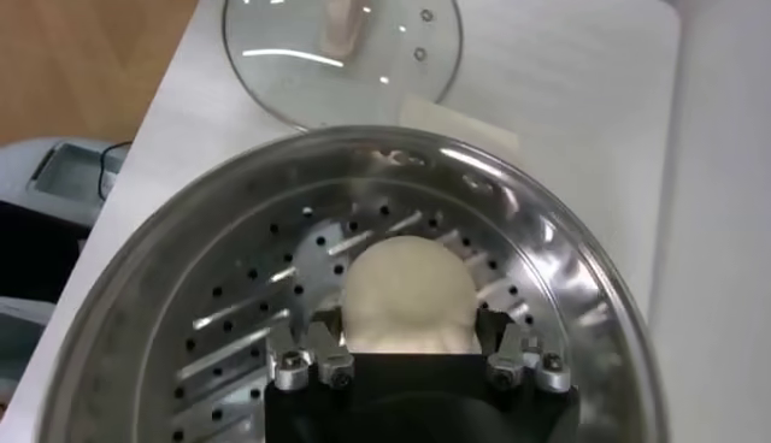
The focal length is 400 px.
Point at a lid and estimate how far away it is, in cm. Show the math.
Location: (398, 71)
Edge pixels: (233, 64), (457, 64)
Span in the image = 457 - 233 = 224 px
Actual span ≈ 26.5 cm
Depth = focal length * actual span / span in the image = 400 * 26.5 / 224 = 47.3 cm
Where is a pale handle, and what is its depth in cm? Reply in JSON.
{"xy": [345, 22], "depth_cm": 47.5}
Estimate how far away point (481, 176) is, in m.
0.247
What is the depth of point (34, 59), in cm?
118.1
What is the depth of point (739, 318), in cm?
42.9
